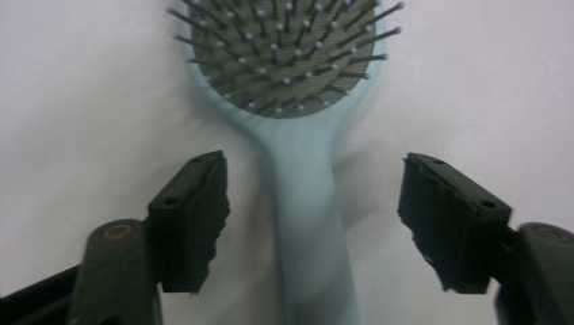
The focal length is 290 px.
Along the viewing direction, how far away is the surface at (x=498, y=22) (meters)?
0.12 meters
So how far is the surface at (x=498, y=22) from the pale blue plastic paddle hairbrush at (x=297, y=136) (meters)?
0.10 meters
For this image, is the camera closer to the surface at (x=229, y=313) or not, when compared with the pale blue plastic paddle hairbrush at (x=297, y=136)?
no
Which is nearer to the camera, would you say: the surface at (x=88, y=134) or the surface at (x=298, y=95)?
the surface at (x=298, y=95)
Distance from camera: which is greater, the surface at (x=512, y=106) or the surface at (x=255, y=79)?
the surface at (x=512, y=106)
